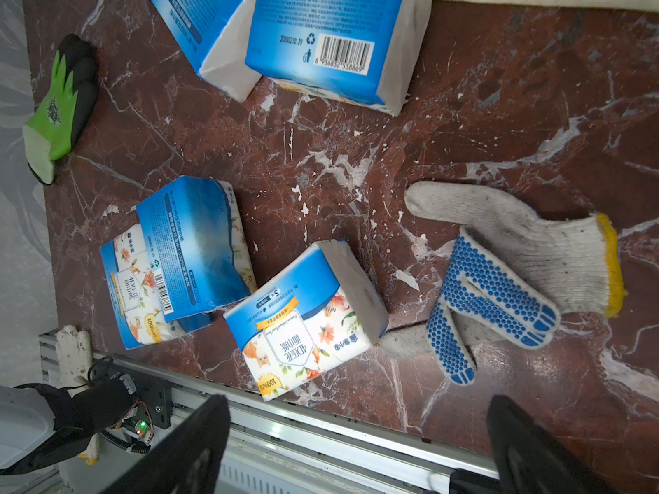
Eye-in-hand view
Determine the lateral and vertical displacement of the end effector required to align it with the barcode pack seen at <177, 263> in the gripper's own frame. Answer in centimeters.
19.0 centimeters left / 5.6 centimeters down.
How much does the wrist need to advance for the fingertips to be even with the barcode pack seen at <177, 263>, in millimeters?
191 millimeters.
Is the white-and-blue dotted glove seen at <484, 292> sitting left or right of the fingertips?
Right.
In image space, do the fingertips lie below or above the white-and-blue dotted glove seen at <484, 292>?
Below.
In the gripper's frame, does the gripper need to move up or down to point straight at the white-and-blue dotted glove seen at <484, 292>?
Down.
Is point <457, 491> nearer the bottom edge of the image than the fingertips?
Yes.
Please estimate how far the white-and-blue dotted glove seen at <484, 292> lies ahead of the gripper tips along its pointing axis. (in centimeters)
12.3 centimeters.
